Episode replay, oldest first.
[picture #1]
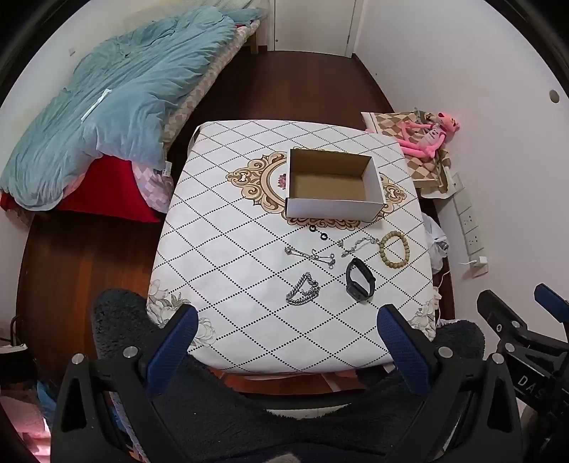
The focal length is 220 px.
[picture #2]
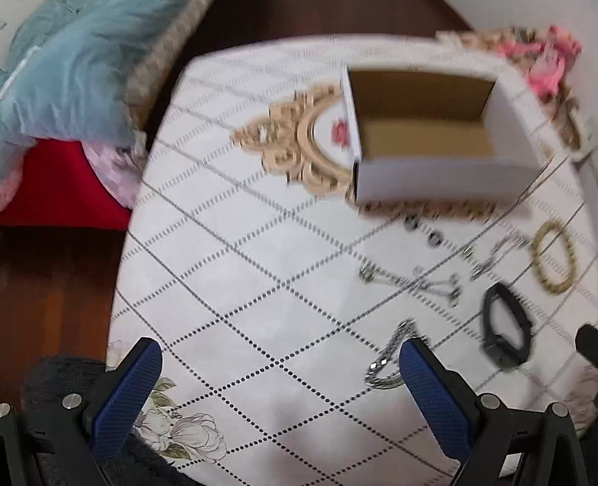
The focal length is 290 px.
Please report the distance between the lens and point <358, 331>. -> 227 millimeters
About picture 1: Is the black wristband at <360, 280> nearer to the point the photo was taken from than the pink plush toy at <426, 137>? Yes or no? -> yes
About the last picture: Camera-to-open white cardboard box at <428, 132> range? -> 284 millimeters
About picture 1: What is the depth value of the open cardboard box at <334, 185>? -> 453 millimeters
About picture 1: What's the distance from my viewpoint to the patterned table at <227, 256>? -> 386 millimeters
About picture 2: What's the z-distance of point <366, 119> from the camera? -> 298 millimeters
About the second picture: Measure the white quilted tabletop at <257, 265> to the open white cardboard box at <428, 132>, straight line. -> 234 millimeters
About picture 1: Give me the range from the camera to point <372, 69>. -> 1375 millimeters
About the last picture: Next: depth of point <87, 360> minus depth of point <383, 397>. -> 41 millimeters
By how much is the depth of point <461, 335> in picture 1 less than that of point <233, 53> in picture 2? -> 98 millimeters
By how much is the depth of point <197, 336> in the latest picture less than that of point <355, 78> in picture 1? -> 1252 millimeters
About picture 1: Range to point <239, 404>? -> 269 millimeters
